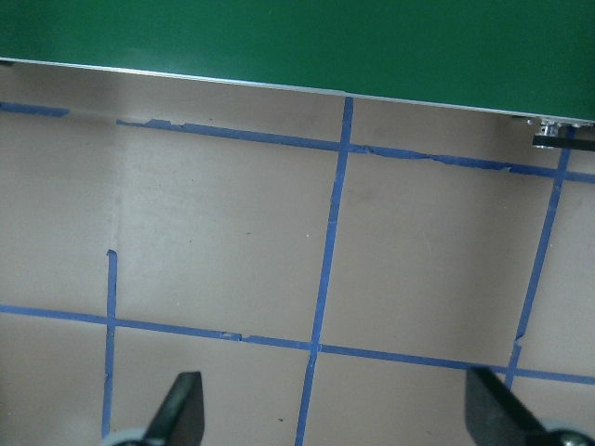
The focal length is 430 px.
the point at (36, 92) minus the point at (499, 75) depth	8.5 centimetres
range to the point at (397, 195)	48.2 centimetres
greater camera distance (the point at (85, 373), the point at (166, 96))	The point at (85, 373)
depth reading for the point at (449, 216)	48.5 centimetres
the point at (363, 216) depth (from camera)	48.8 centimetres
